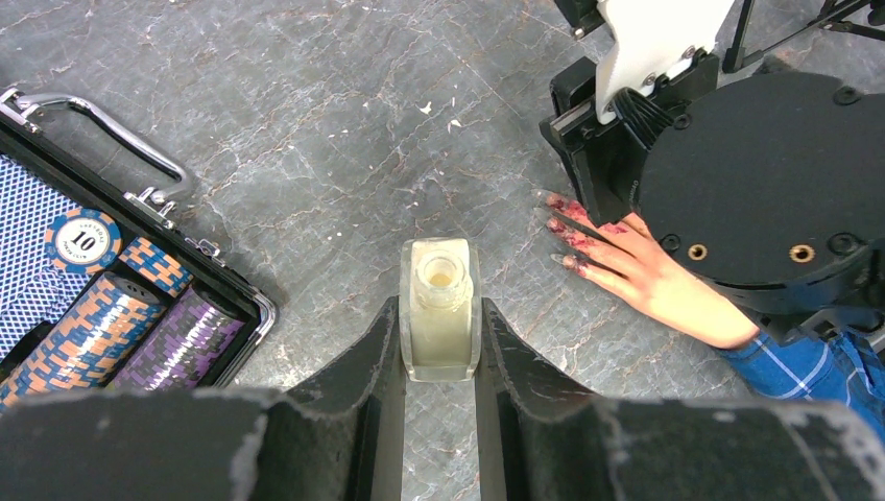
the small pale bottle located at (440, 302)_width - 2.2 centimeters
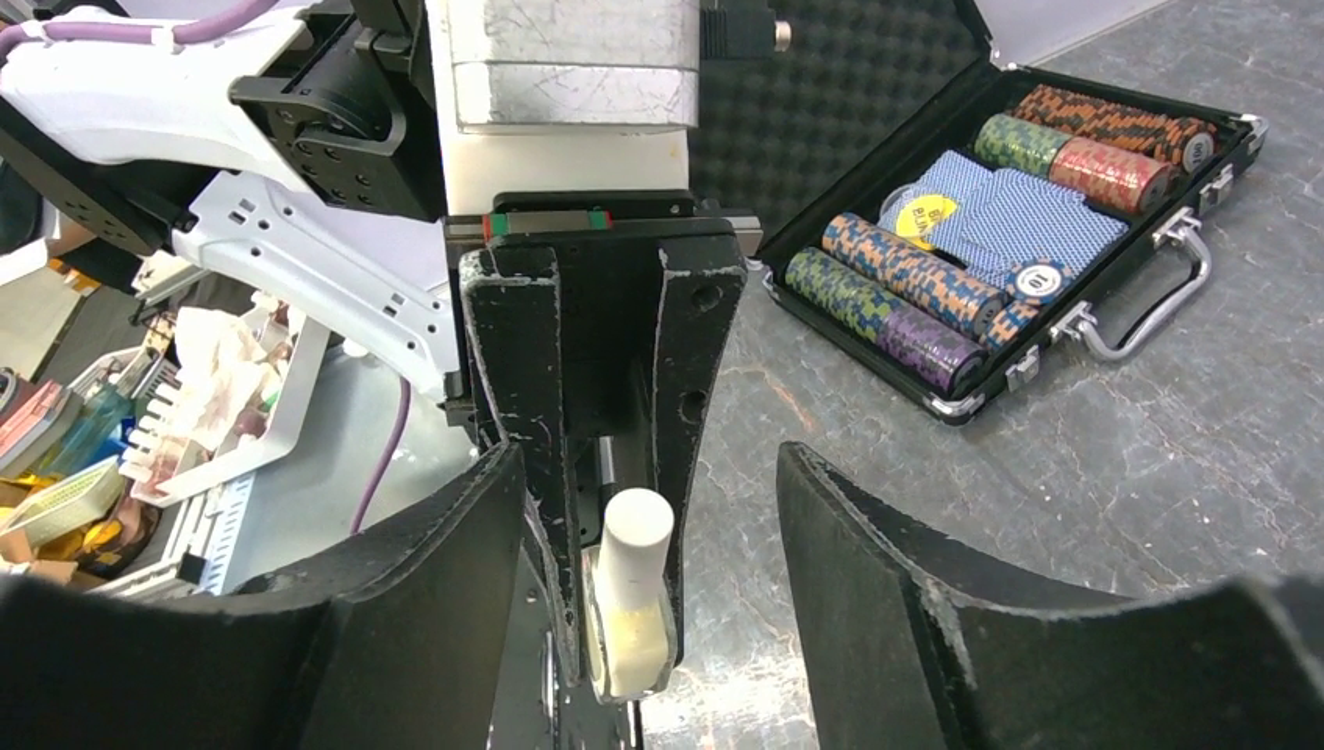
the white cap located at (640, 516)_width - 1.5 centimeters
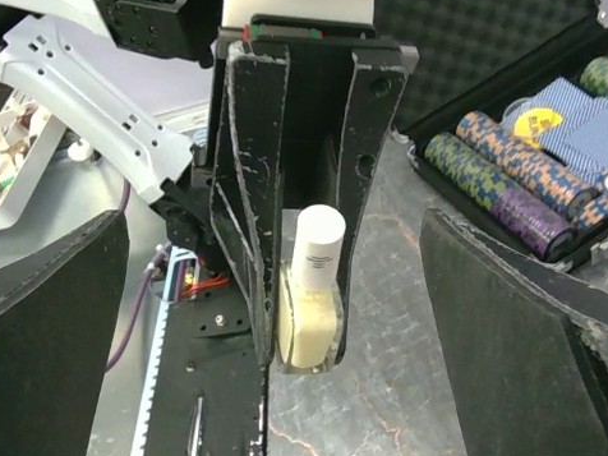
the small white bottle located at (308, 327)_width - 2.1 centimeters
